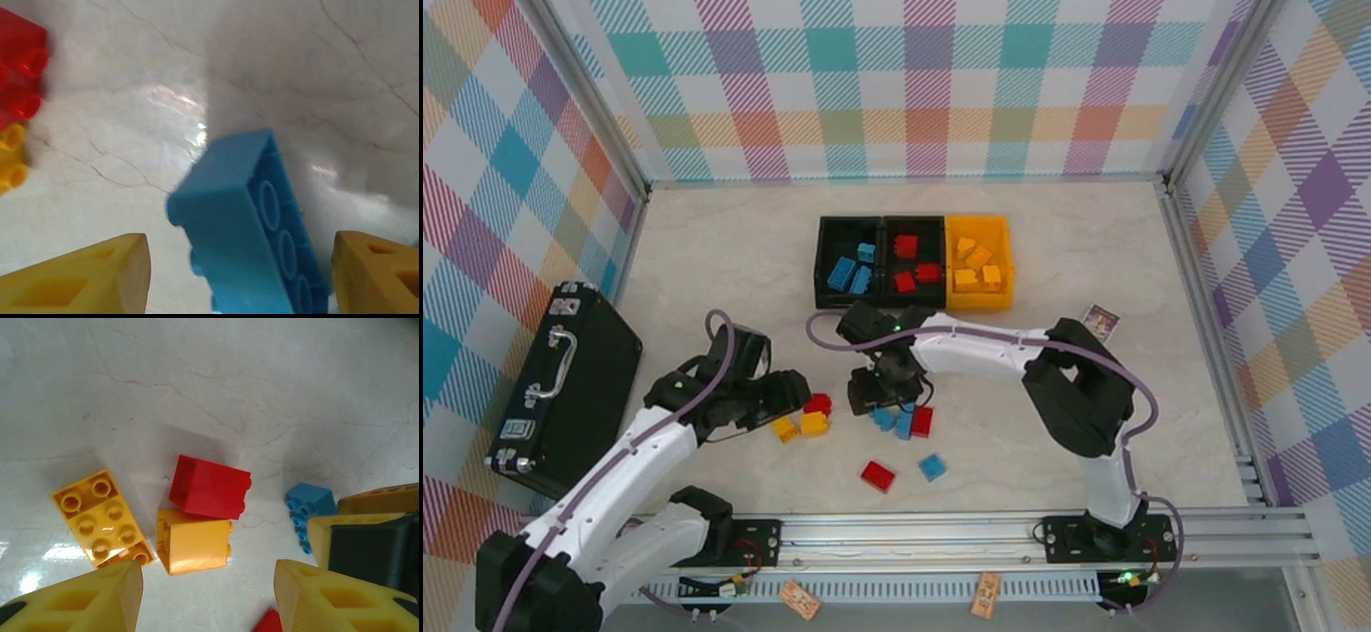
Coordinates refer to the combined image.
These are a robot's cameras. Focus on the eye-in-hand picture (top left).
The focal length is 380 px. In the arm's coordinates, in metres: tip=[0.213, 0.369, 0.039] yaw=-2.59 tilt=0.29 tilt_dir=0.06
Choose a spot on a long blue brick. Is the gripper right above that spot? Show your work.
Long blue brick: at (253, 255)
Where the gripper would land: (240, 253)
Gap right in the image ≈ 0.004 m
Gap up in the image ≈ 0.005 m
Image right, in the arm's axes = (cos(yaw), sin(yaw)) = (cos(-2.59), sin(-2.59)) = (-0.852, -0.524)
Image up, in the arm's axes = (-sin(yaw), cos(yaw)) = (0.524, -0.852)
Move = gap right × image right + gap up × image up = 0.004 × (-0.852, -0.524) + 0.005 × (0.524, -0.852) = (-0.001, -0.006) m
New position = tip + move = (0.213, 0.369) + (-0.001, -0.006) = (0.212, 0.363) m
Distance to move = √((-0.001)² + (-0.006)²) = 0.006 m
Lined up (within 0.02 m)? 0.006 < 0.02, so yes
